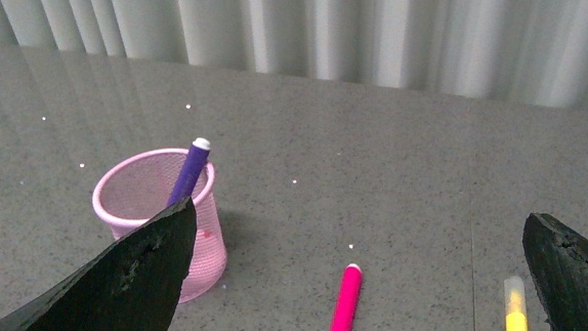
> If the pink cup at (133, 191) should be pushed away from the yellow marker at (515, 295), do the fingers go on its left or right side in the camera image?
right
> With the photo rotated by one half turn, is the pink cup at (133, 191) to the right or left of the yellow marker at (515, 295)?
right
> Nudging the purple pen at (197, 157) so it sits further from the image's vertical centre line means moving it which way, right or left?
left
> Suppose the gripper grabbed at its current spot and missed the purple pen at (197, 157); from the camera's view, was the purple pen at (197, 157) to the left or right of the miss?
left
